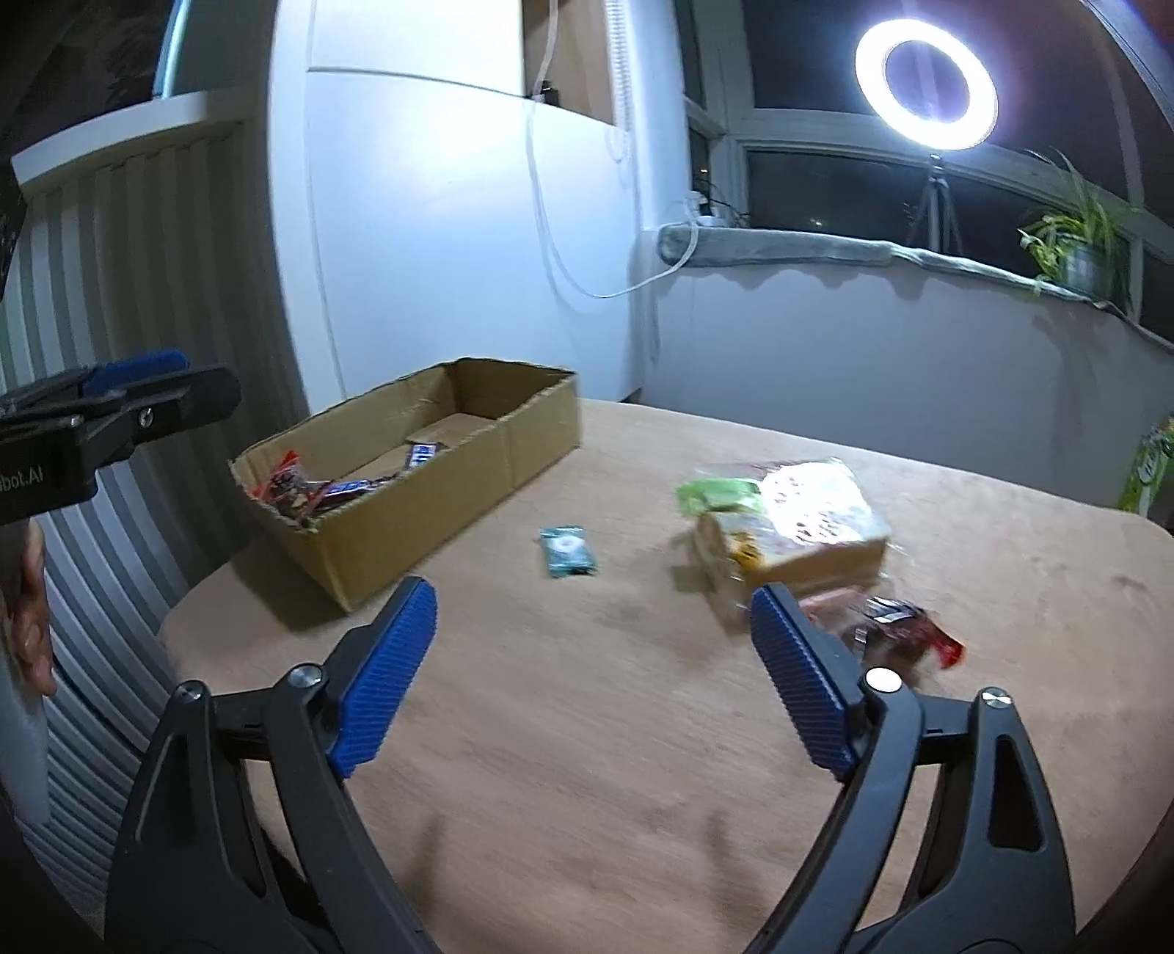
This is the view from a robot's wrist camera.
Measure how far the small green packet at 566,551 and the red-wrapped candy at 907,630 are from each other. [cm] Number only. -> 18.9
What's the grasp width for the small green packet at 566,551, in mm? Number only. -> 29
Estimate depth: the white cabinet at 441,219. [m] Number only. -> 0.411
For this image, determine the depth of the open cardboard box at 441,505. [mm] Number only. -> 267
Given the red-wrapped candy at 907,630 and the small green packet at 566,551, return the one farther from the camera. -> small green packet
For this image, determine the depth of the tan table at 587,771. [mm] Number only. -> 144
